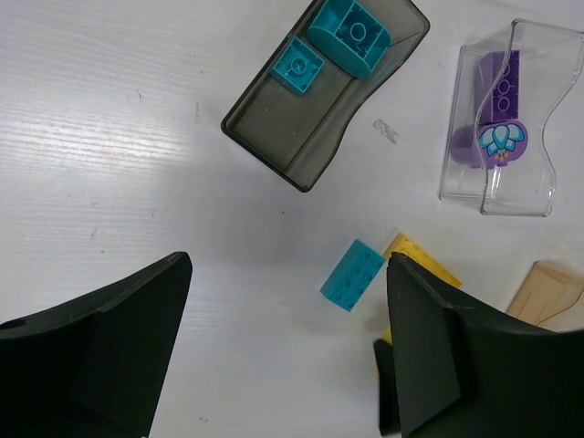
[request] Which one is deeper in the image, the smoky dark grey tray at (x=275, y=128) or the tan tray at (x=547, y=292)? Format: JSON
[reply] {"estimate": "tan tray"}
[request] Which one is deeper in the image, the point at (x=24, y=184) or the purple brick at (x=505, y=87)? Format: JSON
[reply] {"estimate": "purple brick at (x=505, y=87)"}
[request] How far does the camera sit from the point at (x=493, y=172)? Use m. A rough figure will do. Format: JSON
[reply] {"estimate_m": 0.38}
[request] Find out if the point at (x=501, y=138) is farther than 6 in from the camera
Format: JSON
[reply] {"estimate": true}
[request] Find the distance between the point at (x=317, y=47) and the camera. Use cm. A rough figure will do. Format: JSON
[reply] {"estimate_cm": 31}
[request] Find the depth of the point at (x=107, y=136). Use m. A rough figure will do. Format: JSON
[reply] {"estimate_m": 0.28}
